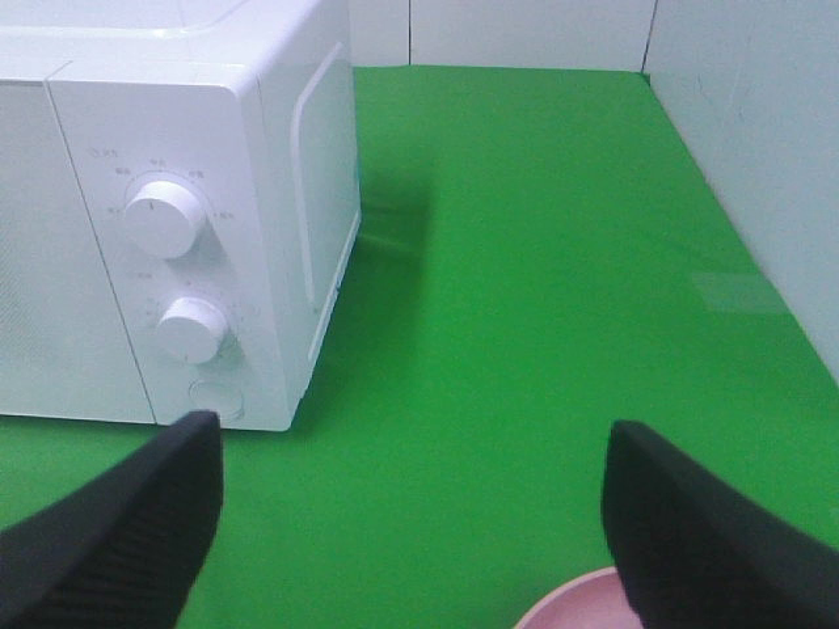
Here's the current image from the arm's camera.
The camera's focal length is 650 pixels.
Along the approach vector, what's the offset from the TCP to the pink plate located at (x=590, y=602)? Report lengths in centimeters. 15 cm
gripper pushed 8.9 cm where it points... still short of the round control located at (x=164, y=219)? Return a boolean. true
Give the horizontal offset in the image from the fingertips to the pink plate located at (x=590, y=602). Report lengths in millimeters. 89 mm right
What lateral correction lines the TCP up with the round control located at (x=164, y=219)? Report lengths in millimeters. 121 mm left
